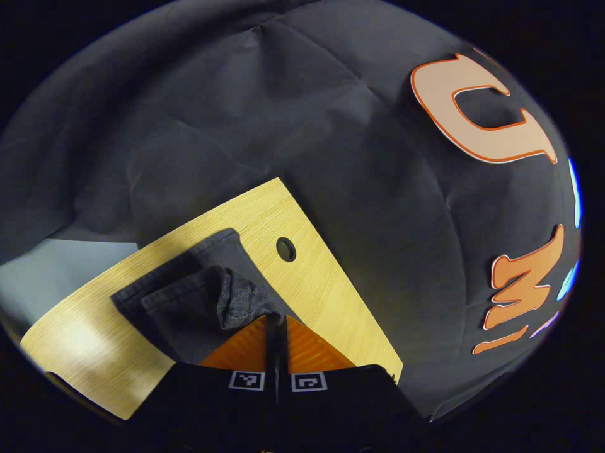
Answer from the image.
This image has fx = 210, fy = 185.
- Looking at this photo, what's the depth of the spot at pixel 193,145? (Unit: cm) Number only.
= 44.9
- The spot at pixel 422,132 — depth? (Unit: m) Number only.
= 0.326
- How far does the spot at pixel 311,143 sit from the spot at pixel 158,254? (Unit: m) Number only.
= 0.401
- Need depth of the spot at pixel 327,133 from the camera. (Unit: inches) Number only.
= 16.1
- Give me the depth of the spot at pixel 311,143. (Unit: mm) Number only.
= 432
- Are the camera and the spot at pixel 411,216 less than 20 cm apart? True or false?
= False.
